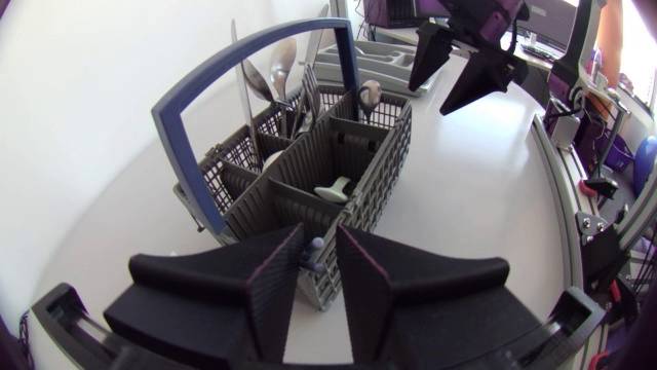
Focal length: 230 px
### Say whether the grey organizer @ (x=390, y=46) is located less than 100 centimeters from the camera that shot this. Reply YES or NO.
YES

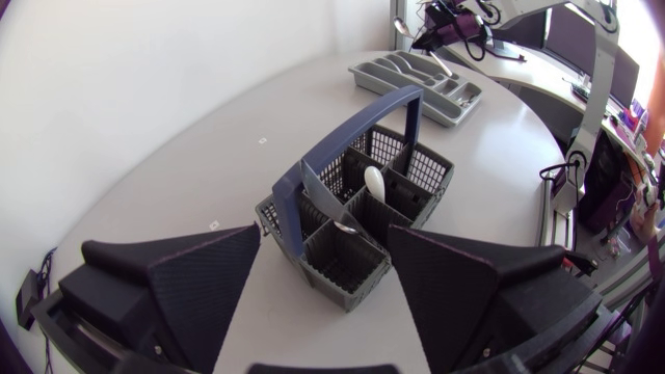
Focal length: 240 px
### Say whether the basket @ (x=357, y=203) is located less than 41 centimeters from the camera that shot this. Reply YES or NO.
YES

